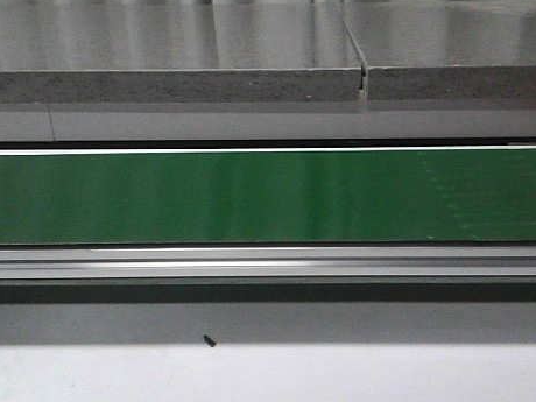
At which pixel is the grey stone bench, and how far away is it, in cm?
(437, 70), 63.4 cm
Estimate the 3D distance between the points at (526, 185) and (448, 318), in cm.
11.1
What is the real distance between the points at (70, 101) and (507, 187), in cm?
50.1
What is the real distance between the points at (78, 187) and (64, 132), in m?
0.31
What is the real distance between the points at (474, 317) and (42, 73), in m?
0.53
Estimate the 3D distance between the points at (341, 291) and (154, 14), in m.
1.06
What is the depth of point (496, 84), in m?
0.64
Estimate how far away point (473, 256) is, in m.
0.34
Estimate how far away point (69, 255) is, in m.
0.35
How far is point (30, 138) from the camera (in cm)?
70.7
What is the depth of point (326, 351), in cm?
35.4
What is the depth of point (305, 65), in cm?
63.9
